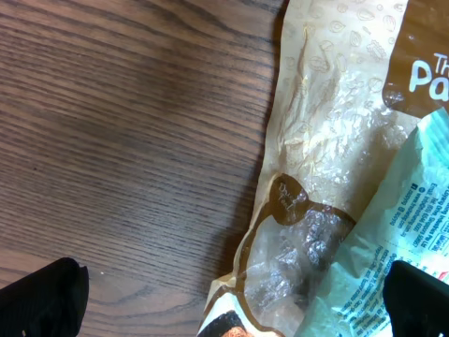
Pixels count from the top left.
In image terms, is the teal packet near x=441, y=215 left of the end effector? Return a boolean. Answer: false
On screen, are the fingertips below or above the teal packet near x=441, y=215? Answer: below
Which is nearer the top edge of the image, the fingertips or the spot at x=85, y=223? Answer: the spot at x=85, y=223
